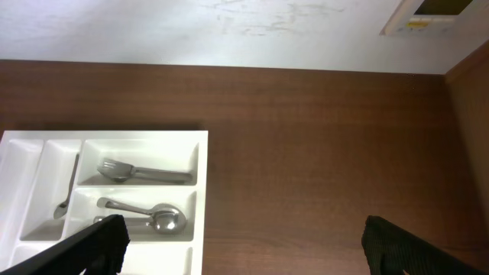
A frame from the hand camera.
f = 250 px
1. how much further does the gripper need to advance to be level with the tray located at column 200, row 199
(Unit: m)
0.307 m
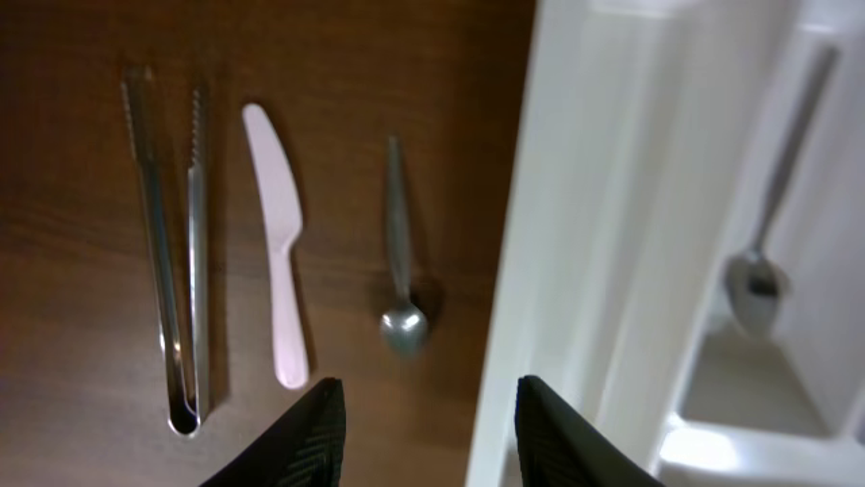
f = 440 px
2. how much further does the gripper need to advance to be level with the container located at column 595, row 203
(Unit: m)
0.151 m
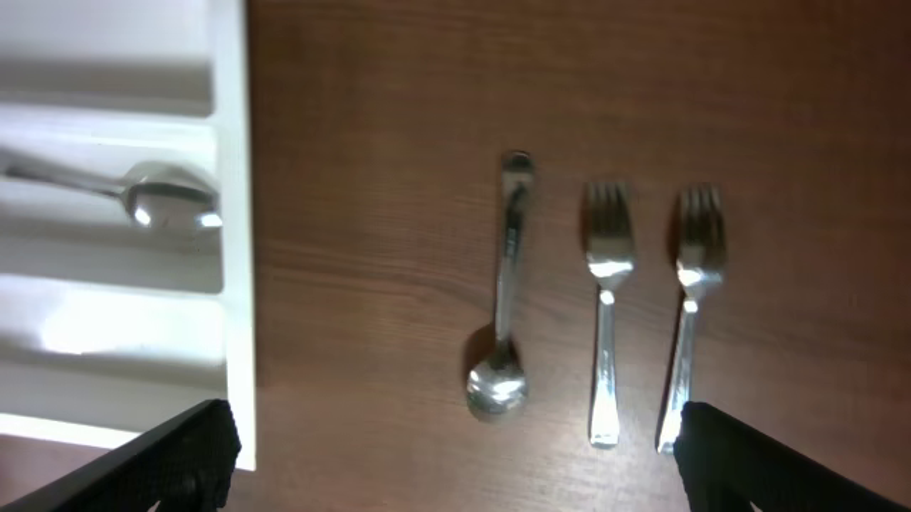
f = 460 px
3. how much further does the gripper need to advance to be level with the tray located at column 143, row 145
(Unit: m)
0.232 m
